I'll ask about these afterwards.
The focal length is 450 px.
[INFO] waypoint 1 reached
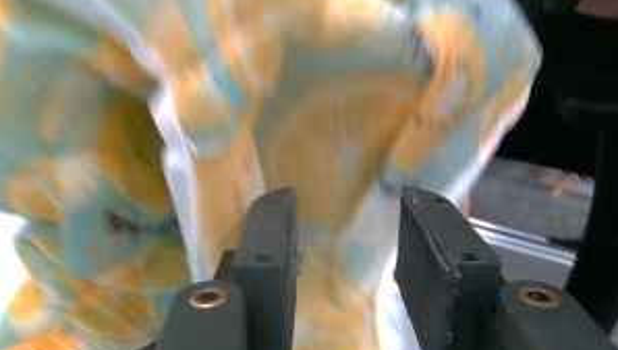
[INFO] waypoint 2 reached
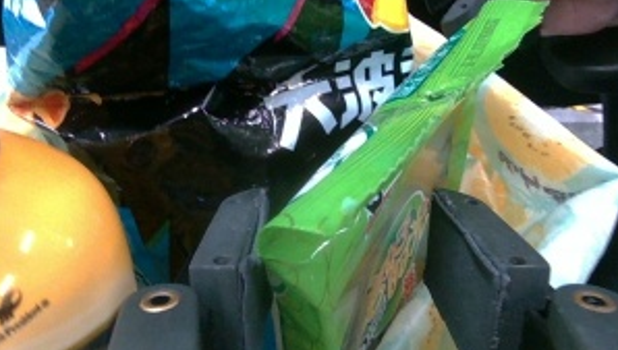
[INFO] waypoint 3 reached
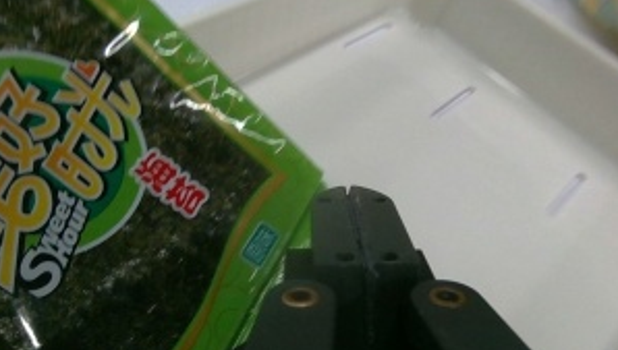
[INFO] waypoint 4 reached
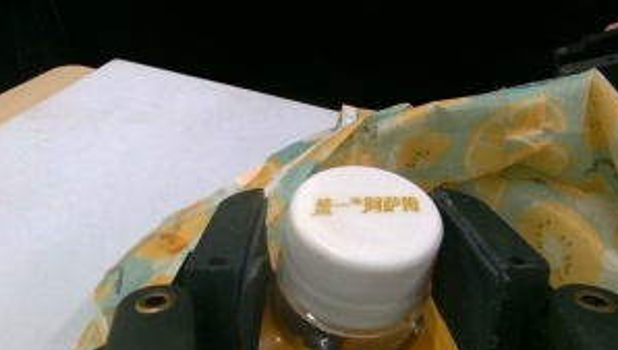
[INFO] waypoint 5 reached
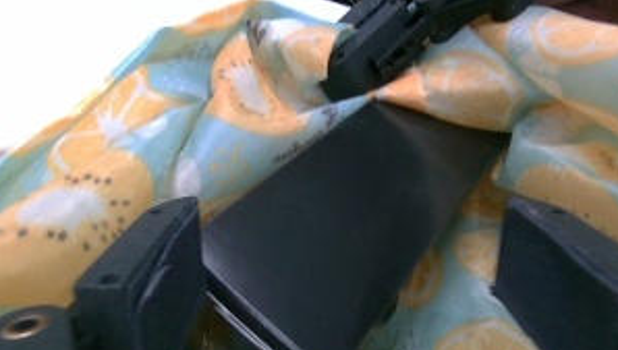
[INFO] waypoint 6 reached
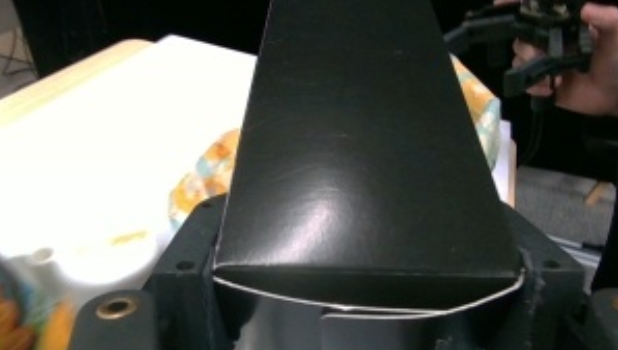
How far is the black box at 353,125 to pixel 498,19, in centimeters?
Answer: 40.5cm
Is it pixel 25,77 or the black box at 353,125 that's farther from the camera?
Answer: Pixel 25,77
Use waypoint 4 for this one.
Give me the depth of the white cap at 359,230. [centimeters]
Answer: 6.8cm
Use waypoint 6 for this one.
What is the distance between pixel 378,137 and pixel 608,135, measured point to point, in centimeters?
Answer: 48.3cm
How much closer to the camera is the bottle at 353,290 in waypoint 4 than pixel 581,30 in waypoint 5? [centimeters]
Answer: 7.5cm
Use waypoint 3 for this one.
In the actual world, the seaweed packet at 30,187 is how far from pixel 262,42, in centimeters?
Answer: 11.2cm
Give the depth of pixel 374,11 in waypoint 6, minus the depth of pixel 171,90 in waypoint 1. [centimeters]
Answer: 7.4cm
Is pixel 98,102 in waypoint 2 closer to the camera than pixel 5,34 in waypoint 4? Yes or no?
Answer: Yes
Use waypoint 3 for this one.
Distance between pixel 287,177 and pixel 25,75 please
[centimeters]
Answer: 7.4cm
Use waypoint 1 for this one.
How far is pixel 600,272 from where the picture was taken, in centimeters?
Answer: 44.4cm
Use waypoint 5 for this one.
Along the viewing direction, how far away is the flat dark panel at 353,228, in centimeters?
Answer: 12.6cm
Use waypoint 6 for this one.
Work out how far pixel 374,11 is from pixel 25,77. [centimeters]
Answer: 203.7cm
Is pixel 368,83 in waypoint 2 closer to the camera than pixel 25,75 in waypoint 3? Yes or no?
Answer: No
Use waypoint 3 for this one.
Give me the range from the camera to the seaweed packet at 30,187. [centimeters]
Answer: 10.9cm
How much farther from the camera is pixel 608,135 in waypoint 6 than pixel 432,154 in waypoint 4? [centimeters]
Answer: 25.0cm
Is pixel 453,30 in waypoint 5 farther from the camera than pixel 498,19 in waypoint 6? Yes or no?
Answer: No
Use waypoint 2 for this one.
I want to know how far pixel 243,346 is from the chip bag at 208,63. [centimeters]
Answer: 7.4cm
